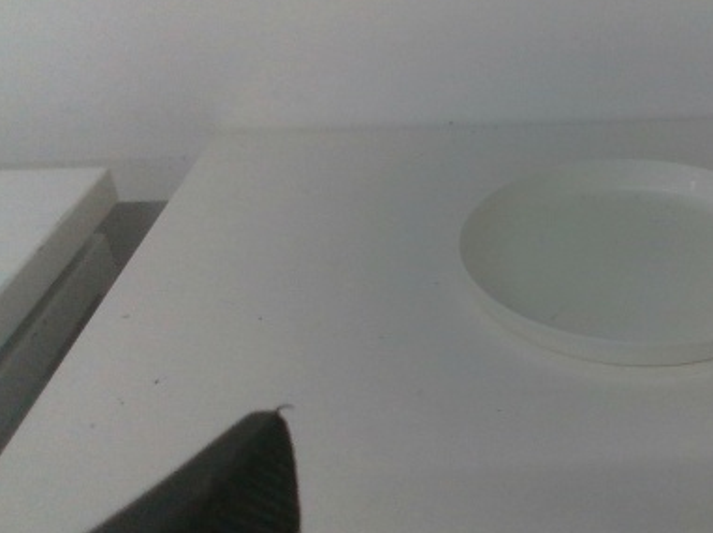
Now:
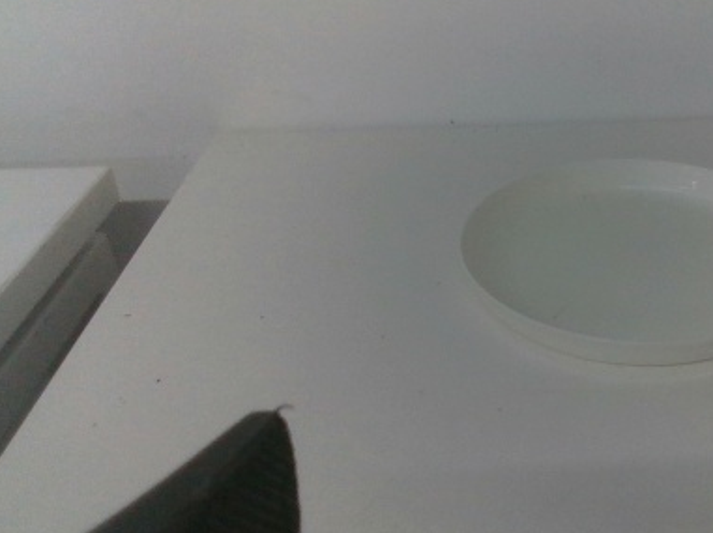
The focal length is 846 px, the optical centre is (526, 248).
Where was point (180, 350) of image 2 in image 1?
[179, 351]
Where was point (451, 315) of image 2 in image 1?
[451, 315]
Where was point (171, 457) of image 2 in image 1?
[169, 458]
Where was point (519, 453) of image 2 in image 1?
[518, 453]
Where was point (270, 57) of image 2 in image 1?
[269, 57]
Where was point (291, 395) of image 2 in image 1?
[290, 396]
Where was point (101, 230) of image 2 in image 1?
[101, 231]
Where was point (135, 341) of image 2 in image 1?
[134, 341]
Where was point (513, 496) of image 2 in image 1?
[513, 496]
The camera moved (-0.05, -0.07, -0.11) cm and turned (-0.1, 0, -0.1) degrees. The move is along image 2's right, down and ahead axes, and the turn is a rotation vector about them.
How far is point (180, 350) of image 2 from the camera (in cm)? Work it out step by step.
In image 1: (179, 351)
Lens distortion: small
Without the rotation = (179, 351) rotated by (0.1, 0, 0.1) degrees = (179, 349)
Disparity in x = 179 - 180 = -1 px, too small to triangulate
Depth by eye ≈ 40.0 cm
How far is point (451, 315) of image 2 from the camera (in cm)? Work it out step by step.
In image 1: (451, 315)
Lens distortion: small
Without the rotation = (451, 315) rotated by (0.1, 0, 0.1) degrees = (451, 313)
Disparity in y = 313 - 315 = -2 px, too small to triangulate
Depth by eye ≈ 42.0 cm
